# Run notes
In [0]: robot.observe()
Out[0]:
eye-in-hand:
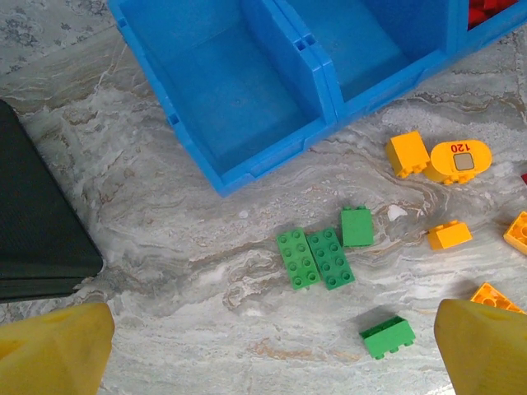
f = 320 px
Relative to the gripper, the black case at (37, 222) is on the left.
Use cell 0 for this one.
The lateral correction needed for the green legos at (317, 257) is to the right.
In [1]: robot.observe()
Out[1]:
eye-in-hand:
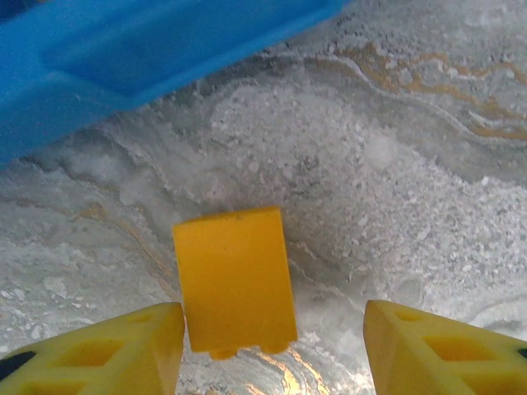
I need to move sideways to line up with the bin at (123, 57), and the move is 36 mm to the left.
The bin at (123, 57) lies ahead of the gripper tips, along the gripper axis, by 15 mm.
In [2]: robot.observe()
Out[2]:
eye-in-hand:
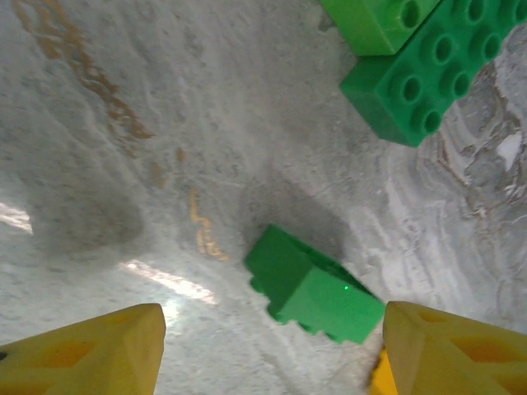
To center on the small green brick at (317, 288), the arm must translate right.
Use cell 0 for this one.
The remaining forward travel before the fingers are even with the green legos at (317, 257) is 226 mm.
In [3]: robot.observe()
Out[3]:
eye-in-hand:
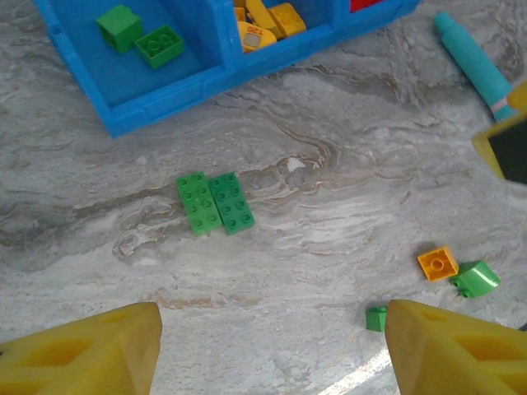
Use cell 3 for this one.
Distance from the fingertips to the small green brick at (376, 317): 282 mm.
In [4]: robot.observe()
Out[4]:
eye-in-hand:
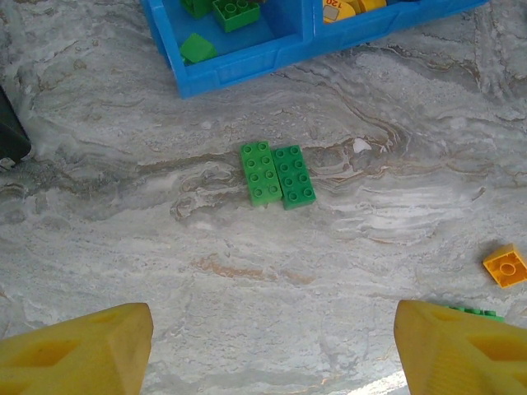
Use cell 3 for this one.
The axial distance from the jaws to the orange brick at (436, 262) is 241 mm.
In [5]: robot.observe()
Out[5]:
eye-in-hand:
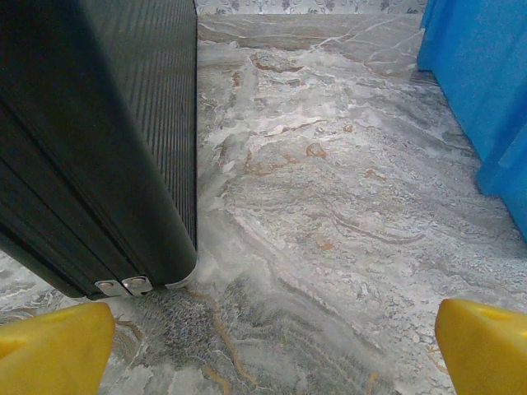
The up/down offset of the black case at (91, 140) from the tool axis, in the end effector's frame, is 49 mm up.
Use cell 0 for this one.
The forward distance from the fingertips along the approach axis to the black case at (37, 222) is 211 mm.
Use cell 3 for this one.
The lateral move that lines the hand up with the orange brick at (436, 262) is 195 mm to the right.
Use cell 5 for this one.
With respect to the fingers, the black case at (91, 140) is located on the left.
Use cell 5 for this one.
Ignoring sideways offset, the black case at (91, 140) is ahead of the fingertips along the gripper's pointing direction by 12 mm.
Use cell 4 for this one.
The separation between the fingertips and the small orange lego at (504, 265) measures 352 mm.
